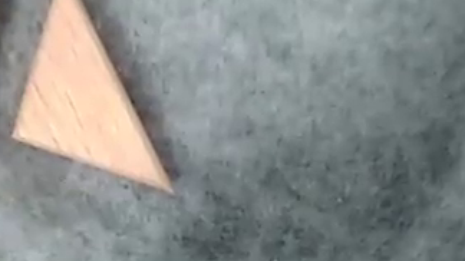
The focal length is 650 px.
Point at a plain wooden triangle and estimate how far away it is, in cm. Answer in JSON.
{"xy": [82, 96], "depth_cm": 13.0}
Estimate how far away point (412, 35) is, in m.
0.14
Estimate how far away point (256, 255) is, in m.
0.14
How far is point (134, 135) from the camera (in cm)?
13.1
